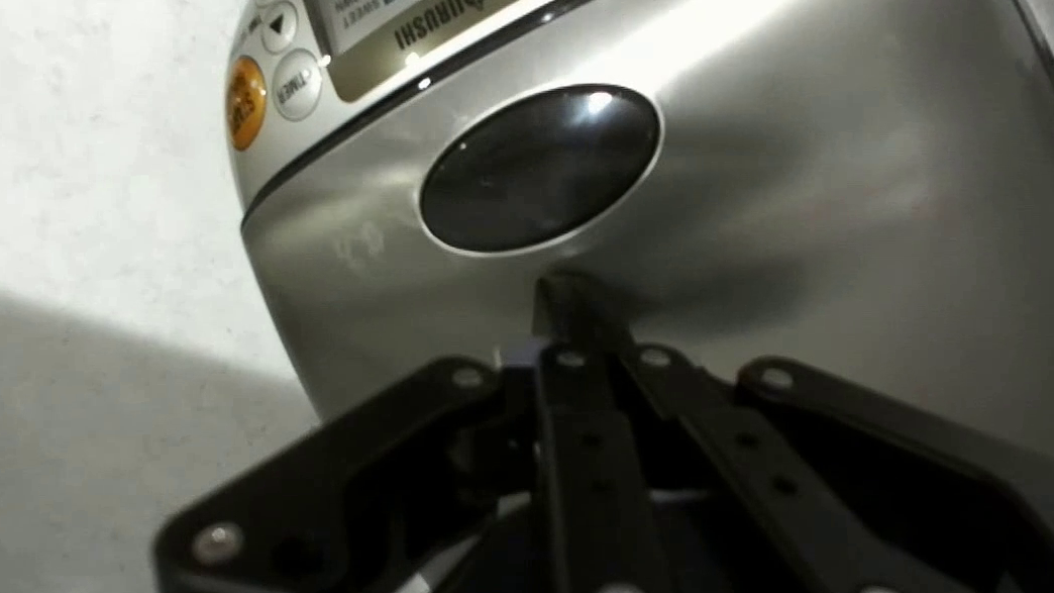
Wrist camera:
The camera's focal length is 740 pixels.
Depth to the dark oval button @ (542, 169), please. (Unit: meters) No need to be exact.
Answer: Roughly 0.17 meters from the viewpoint.
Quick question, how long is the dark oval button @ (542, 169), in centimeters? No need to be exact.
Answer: Roughly 6 centimeters at its longest.
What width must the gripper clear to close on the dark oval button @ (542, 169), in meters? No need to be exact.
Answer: 0.03 meters or so.
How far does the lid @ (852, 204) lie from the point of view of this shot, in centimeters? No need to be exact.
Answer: About 16 centimeters.
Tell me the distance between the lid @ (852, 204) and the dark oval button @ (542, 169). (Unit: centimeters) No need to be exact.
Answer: Roughly 7 centimeters.
